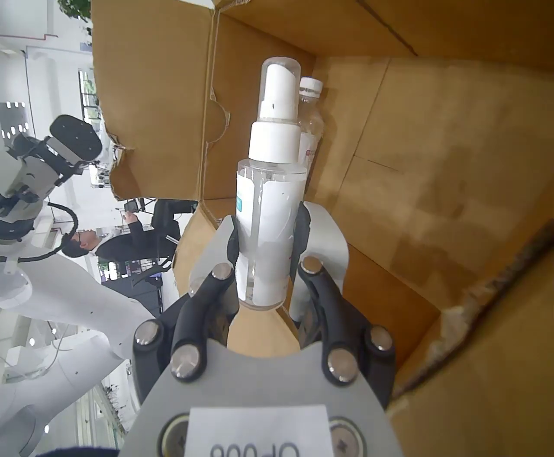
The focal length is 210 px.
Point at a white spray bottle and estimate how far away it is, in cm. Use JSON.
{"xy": [270, 178], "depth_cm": 10.1}
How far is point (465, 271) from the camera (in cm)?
18.8
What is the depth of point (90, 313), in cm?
34.9
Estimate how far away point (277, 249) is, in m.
0.115
